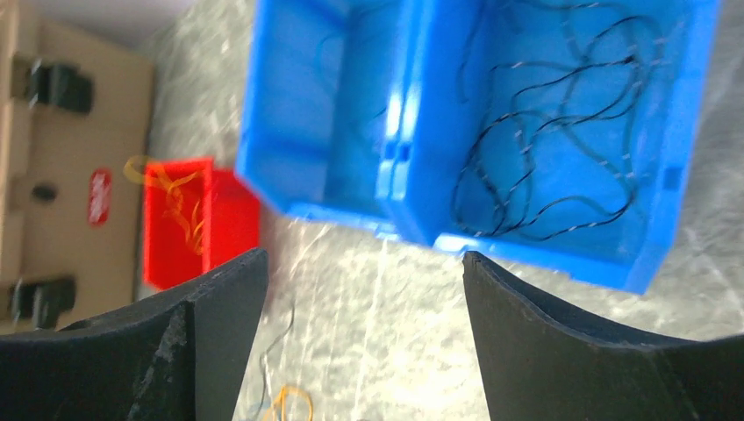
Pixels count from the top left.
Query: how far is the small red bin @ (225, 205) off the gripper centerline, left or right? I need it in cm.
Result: 16.1 left
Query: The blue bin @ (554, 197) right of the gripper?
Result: Yes.
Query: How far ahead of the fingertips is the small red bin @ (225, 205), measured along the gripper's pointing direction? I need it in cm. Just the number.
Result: 18.5
